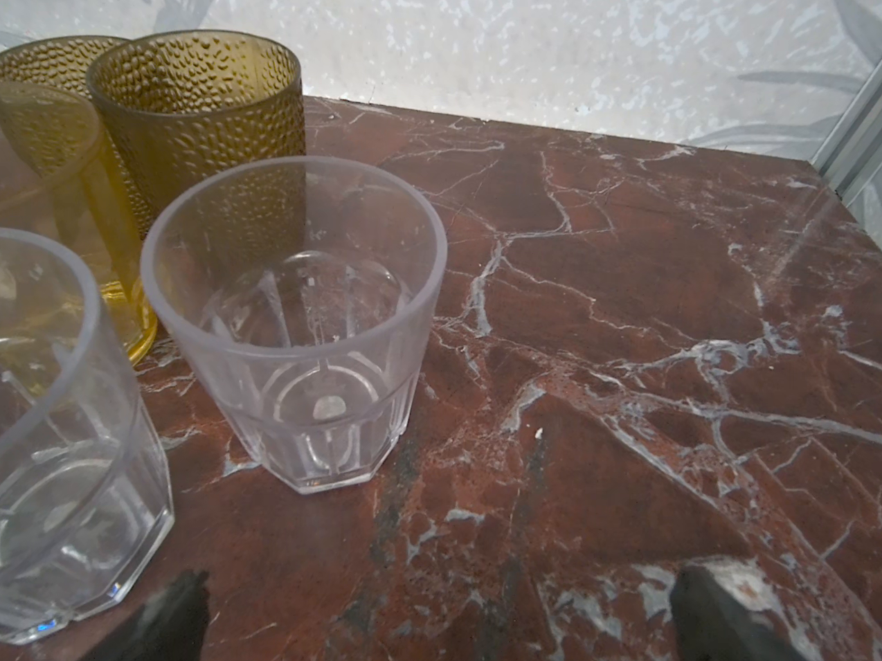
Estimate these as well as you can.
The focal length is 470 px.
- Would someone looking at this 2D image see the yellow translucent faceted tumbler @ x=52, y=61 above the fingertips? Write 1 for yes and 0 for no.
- 1
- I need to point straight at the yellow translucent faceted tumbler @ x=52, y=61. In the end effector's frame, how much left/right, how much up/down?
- 7.6 in to the left, 3.7 in up
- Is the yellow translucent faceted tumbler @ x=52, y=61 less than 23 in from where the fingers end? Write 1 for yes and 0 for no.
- 1
